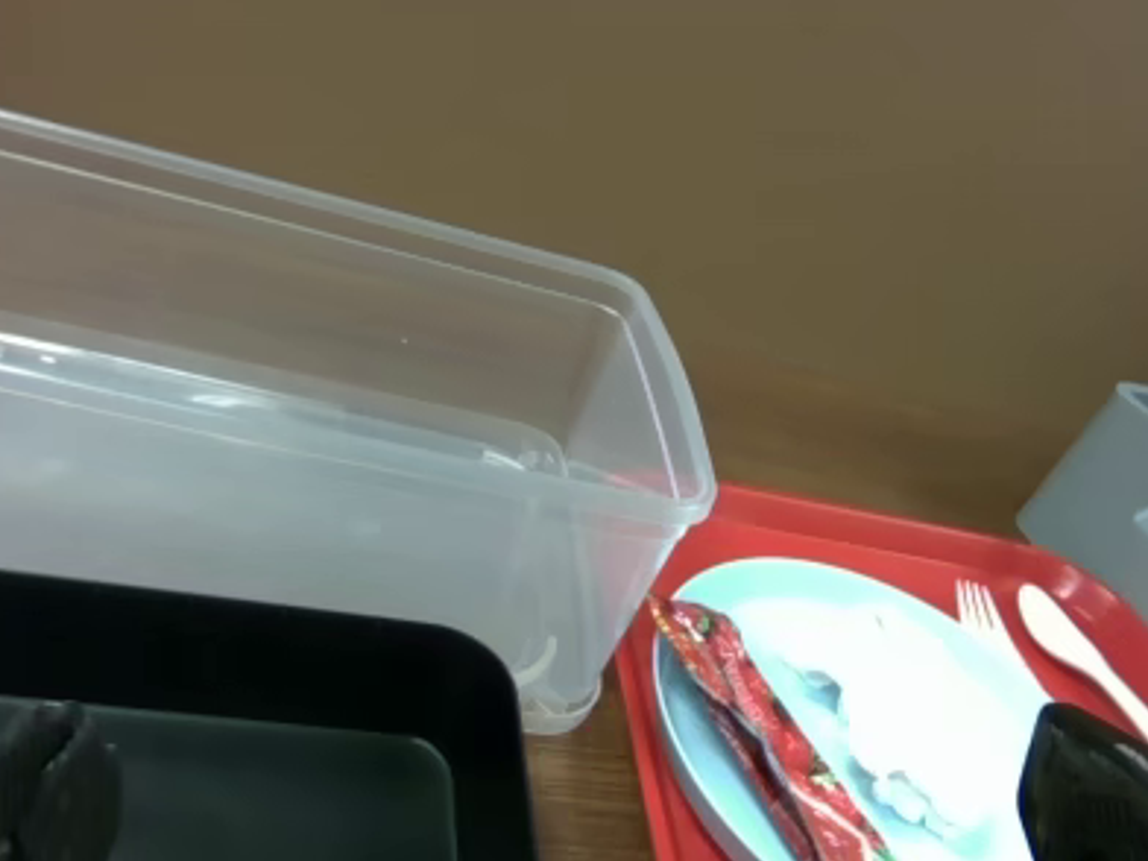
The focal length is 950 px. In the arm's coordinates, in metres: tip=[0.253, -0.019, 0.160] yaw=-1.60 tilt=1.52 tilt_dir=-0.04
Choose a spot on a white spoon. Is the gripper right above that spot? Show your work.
White spoon: pixel (1058, 636)
Going straight down, the gripper lands: below the image
Offset right in the image ≈ 0.297 m
Offset up in the image ≈ 0.283 m
Image right, in the arm's axes = (cos(yaw), sin(yaw)) = (cos(-1.60), sin(-1.60)) = (-0.029, -1.000)
Image up, in the arm's axes = (-sin(yaw), cos(yaw)) = (1.000, -0.029)
Move = offset right · image right + offset up · image up = 0.297 · (-0.029, -1.000) + 0.283 · (1.000, -0.029) = (0.274, -0.305) m
New position = tip + move = (0.253, -0.019) + (0.274, -0.305) = (0.527, -0.324) m
Length of the move = √(0.274² + (-0.305)²) = 0.410 m
Lined up (within 0.02 m)? 0.410 ≥ 0.02, so no
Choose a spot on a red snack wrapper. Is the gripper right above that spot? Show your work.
Red snack wrapper: pixel (833, 839)
Going straight down, the gripper lands: below the image
Offset right in the image ≈ 0.137 m
Offset up in the image ≈ 0.133 m
Image right, in the arm's axes = (cos(yaw), sin(yaw)) = (cos(-1.60), sin(-1.60)) = (-0.029, -1.000)
Image up, in the arm's axes = (-sin(yaw), cos(yaw)) = (1.000, -0.029)
Move = offset right · image right + offset up · image up = 0.137 · (-0.029, -1.000) + 0.133 · (1.000, -0.029) = (0.129, -0.141) m
New position = tip + move = (0.253, -0.019) + (0.129, -0.141) = (0.382, -0.160) m
Length of the move = √(0.129² + (-0.141)²) = 0.191 m
Lined up (within 0.02 m)? 0.191 ≥ 0.02, so no
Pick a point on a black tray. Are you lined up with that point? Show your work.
Black tray: pixel (311, 727)
Going straight down, the gripper lands: below the image
Offset right in the image ≈ -0.031 m
Offset up in the image ≈ 0.144 m
Image right, in the arm's axes = (cos(yaw), sin(yaw)) = (cos(-1.60), sin(-1.60)) = (-0.029, -1.000)
Image up, in the arm's axes = (-sin(yaw), cos(yaw)) = (1.000, -0.029)
Move = offset right · image right + offset up · image up = -0.031 · (-0.029, -1.000) + 0.144 · (1.000, -0.029) = (0.145, 0.027) m
New position = tip + move = (0.253, -0.019) + (0.145, 0.027) = (0.398, 0.008) m
Length of the move = √(0.145² + 0.027²) = 0.147 m
Lined up (within 0.02 m)? 0.147 ≥ 0.02, so no
